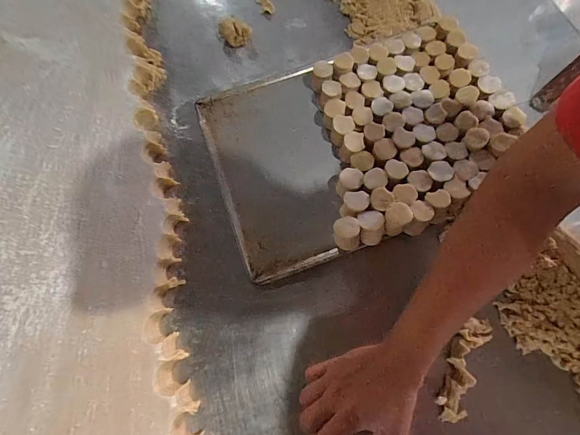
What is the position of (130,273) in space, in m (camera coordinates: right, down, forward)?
(-0.208, 0.073, 0.422)

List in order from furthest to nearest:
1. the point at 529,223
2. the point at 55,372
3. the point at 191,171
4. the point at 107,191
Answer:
the point at 191,171
the point at 107,191
the point at 55,372
the point at 529,223

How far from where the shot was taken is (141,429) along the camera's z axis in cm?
36.5

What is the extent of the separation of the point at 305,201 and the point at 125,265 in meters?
0.26

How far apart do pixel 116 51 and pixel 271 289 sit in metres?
0.47

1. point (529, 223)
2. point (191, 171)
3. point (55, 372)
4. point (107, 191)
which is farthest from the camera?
point (191, 171)

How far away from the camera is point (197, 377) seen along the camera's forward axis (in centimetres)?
41.3

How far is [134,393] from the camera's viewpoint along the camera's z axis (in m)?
0.38

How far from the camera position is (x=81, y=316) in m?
0.40

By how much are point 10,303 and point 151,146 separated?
0.895 ft

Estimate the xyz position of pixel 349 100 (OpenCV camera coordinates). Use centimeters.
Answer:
(9.2, -18.2, 50.1)

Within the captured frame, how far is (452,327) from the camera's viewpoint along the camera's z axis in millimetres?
373

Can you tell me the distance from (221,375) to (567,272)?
478 millimetres

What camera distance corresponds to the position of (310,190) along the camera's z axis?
1.625ft

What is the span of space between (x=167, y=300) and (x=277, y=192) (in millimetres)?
220

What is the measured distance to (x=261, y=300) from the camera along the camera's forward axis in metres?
0.45

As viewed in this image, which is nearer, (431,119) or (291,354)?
(291,354)

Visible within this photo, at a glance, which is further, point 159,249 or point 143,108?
point 143,108

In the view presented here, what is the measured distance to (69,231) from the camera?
1.434 feet

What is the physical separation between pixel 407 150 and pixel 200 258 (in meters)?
0.34

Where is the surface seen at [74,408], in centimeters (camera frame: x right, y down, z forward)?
(-24.7, 21.9, 37.0)

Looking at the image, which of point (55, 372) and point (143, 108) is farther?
point (143, 108)

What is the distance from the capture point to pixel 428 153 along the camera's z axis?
1.519 ft
